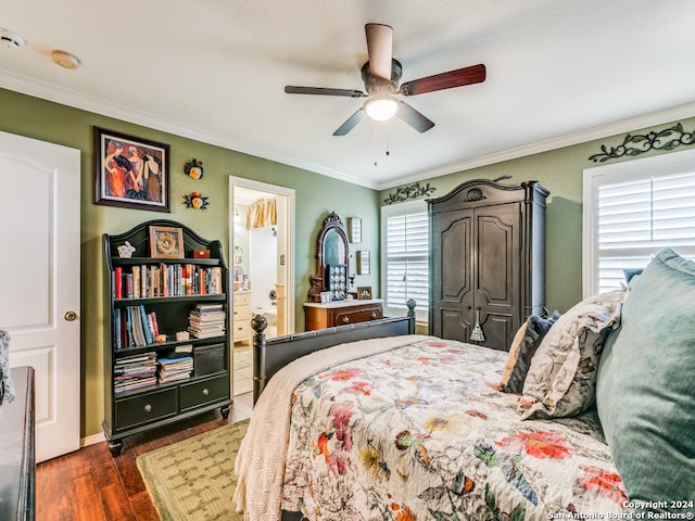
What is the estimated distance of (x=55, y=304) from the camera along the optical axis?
7.30 feet

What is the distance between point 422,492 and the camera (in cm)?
100

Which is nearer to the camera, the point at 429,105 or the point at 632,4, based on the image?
the point at 632,4

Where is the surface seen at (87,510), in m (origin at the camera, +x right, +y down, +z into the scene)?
(-1.43, 1.38, 1.75)

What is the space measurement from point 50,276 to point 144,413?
1.19 m

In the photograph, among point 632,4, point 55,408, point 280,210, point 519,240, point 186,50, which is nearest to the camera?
point 632,4

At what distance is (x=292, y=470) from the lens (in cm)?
141

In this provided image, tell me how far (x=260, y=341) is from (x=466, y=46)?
2.00 meters

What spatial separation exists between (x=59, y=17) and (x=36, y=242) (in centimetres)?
141

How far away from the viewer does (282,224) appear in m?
3.75

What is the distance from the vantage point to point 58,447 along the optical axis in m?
2.23

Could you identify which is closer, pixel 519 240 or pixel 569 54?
pixel 569 54

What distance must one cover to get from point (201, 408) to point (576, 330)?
2745mm

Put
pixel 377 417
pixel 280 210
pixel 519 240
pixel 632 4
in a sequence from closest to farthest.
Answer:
pixel 377 417
pixel 632 4
pixel 519 240
pixel 280 210

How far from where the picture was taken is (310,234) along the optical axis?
386 centimetres

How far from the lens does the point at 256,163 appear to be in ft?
11.1

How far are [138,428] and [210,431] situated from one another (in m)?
0.51

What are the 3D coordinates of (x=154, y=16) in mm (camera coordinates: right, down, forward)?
(-966, -1221, 1591)

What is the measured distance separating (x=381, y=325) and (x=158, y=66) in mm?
2299

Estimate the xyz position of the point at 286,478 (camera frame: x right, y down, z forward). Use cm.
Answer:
(-27, 97, 141)

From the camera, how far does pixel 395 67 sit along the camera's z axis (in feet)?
6.18

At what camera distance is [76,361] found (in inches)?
90.4

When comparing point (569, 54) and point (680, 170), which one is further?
point (680, 170)
